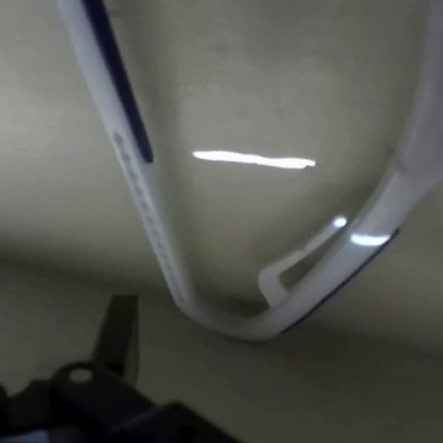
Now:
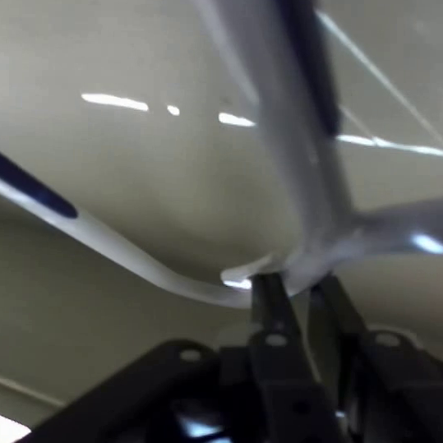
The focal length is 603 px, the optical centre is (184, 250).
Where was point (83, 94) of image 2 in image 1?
[184, 146]
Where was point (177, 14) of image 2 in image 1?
[324, 44]
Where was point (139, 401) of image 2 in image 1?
on the gripper
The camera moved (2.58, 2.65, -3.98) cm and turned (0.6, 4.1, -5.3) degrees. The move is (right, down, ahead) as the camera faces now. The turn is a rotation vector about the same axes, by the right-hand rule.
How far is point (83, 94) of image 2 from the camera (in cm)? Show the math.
Same point in image 1: (184, 146)
Lens distortion: small
Corrected for the turn = (184, 146) rotated by (-0.6, -4.1, 5.3) degrees = (150, 151)
Disparity in x = 150 - 83 = 67 px
Pixels from centre = 150 - 184 = -34 px
Depth = (focal length * move right - pixels from centre * move ahead) / disparity = (603 * 2.58 - (-34) * (-3.98)) / 67 = (1555.74 - 135.32) / 67 = 1420.42 / 67 = 21.2 cm
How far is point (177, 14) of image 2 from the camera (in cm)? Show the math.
Same point in image 1: (324, 44)
Lens distortion: small
Corrected for the turn = (324, 44) rotated by (-0.6, -4.1, 5.3) degrees = (297, 66)
Disparity in x = 297 - 177 = 120 px
Pixels from centre = 297 - 184 = 113 px
Depth = (focal length * move right - pixels from centre * move ahead) / disparity = (603 * 2.58 - 113 * (-3.98)) / 120 = (1555.74 - (-449.74)) / 120 = 2005.48 / 120 = 16.7 cm
